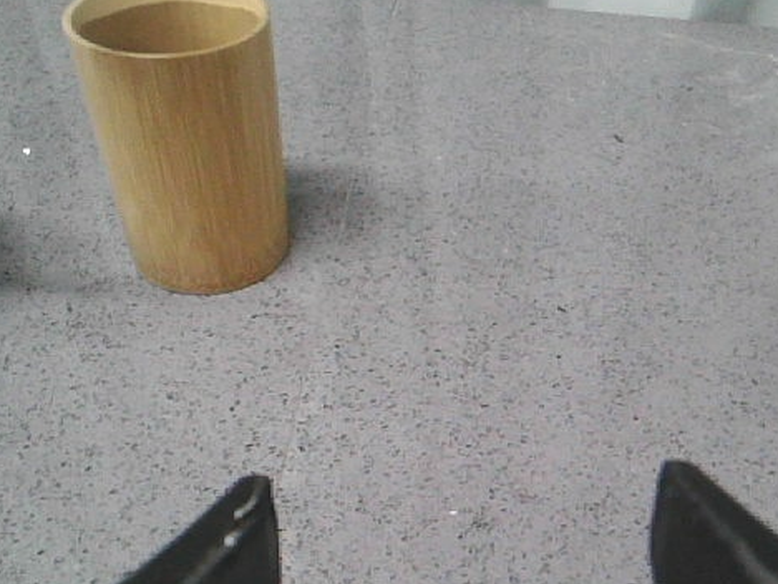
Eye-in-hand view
the bamboo cup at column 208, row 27 side relative to gripper (left/right) - Left
gripper advance to level with the bamboo cup - 30.0 cm
Hand cam up/down from the tool axis for the bamboo cup - Up
